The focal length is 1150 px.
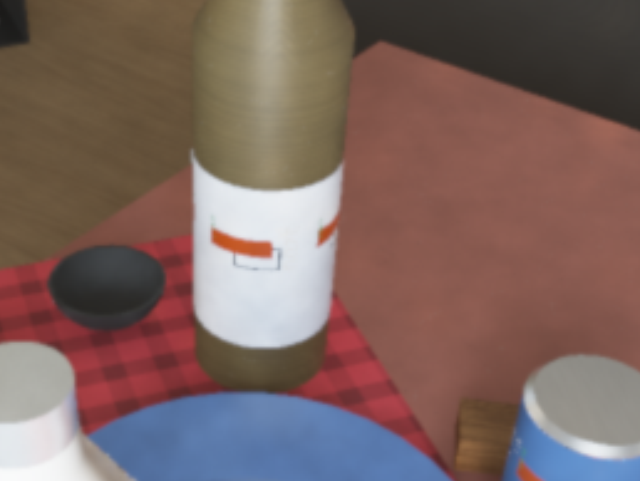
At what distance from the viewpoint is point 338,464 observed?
669mm

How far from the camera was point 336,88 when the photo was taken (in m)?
0.62

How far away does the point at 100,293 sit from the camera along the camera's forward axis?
2.601ft

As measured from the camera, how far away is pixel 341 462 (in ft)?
2.20

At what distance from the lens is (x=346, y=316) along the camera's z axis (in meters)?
0.80

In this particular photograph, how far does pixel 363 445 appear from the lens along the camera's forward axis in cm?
67.7

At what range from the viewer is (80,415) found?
0.70 meters

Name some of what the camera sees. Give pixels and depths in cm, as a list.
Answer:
- block [484,435]: 67.6 cm
- can [579,469]: 56.5 cm

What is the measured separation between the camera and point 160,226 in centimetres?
86.9
